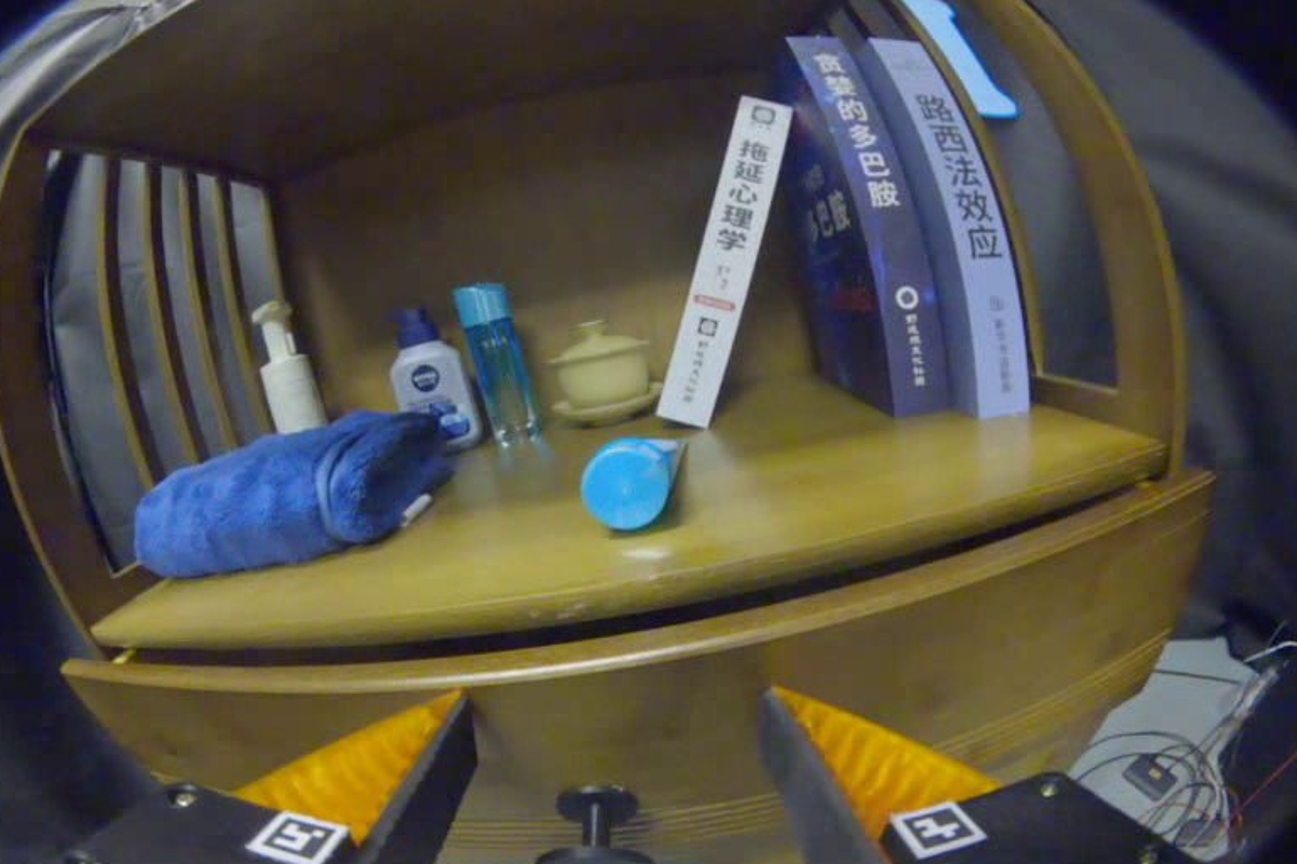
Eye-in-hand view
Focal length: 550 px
Q: If the small white bottle seen at x=427, y=375 were pushed sideways toward the image's nearest edge, would it go left or right?
A: left
Q: Scanning the image from left to right, is the pump bottle seen at x=289, y=368 passed before the blue tube?
A: yes
Q: Does the small white bottle seen at x=427, y=375 fall short of being as far from the camera as the blue tube?
A: no
Q: Is it true that the tall blue bottle seen at x=501, y=363 is closer to the camera than the blue tube?
A: no
Q: Suppose a hand passes sideways just in front of the lens, blocking the lidded cup later than the pump bottle seen at x=289, y=368. From which side, left or right, did it enter?
A: left
Q: If a person has spotted the blue tube, is looking leftward in the picture the right advice for finding the small white bottle seen at x=427, y=375?
A: yes
